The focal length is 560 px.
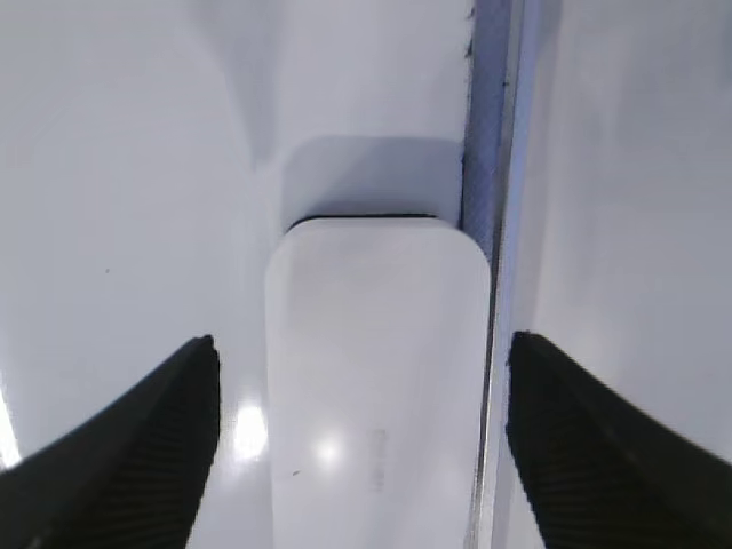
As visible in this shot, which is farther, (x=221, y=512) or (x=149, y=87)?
(x=221, y=512)

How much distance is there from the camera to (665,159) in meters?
0.18

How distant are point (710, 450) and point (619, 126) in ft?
0.48

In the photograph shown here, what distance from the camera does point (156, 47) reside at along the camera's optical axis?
0.16m

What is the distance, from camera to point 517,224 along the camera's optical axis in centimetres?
18.8

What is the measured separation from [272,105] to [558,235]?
0.10m

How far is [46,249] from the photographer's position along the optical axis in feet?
0.57

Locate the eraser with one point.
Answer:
(378, 459)

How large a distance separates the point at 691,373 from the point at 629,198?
0.08 meters

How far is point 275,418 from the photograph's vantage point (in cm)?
17.9

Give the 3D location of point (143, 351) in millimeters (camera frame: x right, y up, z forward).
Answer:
(-76, -33, 191)

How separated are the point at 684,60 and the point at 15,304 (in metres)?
0.22

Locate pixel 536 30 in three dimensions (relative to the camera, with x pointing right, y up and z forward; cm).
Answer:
(4.9, 6.5, 16.5)

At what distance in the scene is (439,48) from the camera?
16.3 cm

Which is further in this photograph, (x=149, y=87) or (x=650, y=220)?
(x=650, y=220)

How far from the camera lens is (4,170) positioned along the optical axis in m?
0.17

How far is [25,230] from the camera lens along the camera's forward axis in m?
0.17
